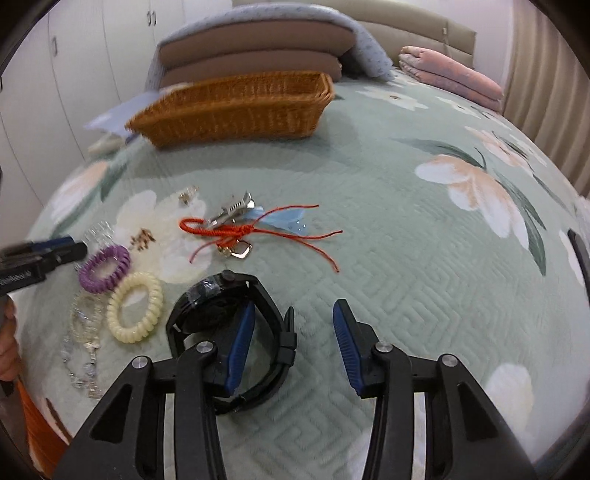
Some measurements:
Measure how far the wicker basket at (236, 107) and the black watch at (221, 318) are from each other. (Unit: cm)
approx 21cm
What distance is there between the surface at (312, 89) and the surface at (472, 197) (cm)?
Just about 30cm.
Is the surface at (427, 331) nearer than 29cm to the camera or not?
Yes
